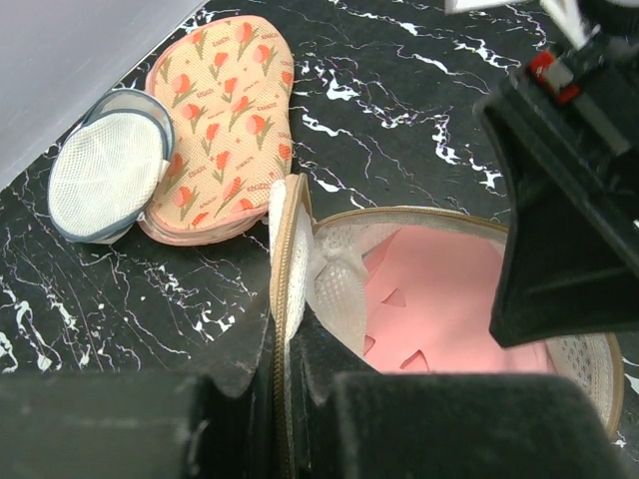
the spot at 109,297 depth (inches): 17.4
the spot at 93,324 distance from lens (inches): 17.0
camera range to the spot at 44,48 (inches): 20.6
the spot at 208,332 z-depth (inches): 16.0
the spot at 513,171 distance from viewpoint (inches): 6.6
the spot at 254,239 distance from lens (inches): 17.5
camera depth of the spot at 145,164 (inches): 17.3
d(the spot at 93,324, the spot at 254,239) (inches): 7.5
